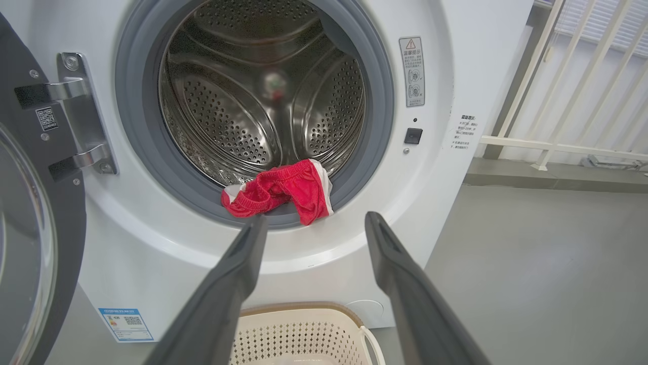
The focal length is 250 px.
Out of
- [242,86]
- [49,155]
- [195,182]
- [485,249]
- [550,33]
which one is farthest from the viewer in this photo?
[550,33]

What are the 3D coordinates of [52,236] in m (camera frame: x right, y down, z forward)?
(-0.283, 0.042, 0.243)

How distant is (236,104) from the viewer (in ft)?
2.10

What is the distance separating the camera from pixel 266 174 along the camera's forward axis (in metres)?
0.37

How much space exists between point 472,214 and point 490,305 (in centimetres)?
52.3

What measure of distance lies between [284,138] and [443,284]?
64.1 cm

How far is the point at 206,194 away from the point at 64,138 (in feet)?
0.56

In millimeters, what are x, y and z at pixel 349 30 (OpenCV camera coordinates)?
(27, -187, 273)

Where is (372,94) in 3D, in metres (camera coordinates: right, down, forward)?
(0.061, -0.130, 0.314)

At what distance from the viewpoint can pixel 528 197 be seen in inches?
53.20

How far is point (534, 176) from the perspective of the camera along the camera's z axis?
145.4cm

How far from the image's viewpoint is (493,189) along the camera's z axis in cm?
137.9

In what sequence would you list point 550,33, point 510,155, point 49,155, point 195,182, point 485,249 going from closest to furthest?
point 49,155, point 195,182, point 485,249, point 550,33, point 510,155

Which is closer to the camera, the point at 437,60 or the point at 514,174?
the point at 437,60

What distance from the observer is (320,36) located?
1.851 feet

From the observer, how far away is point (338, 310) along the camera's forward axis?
47.5 centimetres

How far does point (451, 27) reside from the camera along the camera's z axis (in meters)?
0.27

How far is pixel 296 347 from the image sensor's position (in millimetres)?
509

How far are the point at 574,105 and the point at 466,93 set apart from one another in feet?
5.61

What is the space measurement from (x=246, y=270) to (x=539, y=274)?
1.09 metres

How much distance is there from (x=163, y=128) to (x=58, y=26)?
0.14 m

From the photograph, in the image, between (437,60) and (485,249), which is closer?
(437,60)

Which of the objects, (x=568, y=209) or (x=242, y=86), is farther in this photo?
(x=568, y=209)
